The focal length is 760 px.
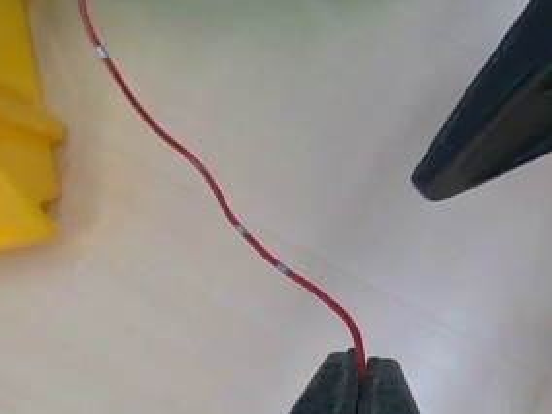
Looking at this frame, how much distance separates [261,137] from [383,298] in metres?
0.095

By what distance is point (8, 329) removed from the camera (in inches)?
15.36

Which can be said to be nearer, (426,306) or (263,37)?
(426,306)

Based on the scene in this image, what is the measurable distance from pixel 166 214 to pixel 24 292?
0.271 feet

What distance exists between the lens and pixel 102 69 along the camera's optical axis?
1.297 feet

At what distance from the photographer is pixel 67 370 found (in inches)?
14.82

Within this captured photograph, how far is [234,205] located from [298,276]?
4.7cm

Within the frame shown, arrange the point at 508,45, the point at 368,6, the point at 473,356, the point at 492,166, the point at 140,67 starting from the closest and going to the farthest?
1. the point at 508,45
2. the point at 492,166
3. the point at 473,356
4. the point at 368,6
5. the point at 140,67

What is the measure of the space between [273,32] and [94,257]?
0.448ft

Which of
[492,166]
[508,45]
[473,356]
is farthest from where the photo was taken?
[473,356]

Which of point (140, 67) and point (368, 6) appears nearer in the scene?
point (368, 6)

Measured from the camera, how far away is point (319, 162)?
351 mm

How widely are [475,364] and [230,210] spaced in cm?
13.2

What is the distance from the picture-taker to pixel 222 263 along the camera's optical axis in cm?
35.9

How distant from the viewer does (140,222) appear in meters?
0.376

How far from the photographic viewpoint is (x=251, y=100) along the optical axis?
0.367 metres

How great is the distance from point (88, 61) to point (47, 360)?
0.147m

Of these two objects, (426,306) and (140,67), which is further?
(140,67)

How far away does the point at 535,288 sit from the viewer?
0.310m

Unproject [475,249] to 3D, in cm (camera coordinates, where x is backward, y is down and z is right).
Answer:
(-32.1, 1.8, 8.6)

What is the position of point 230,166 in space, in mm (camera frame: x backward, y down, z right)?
(-365, -18, -20)

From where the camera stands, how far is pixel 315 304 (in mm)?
341

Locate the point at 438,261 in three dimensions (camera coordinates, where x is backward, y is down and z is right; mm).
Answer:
(-326, 24, 71)
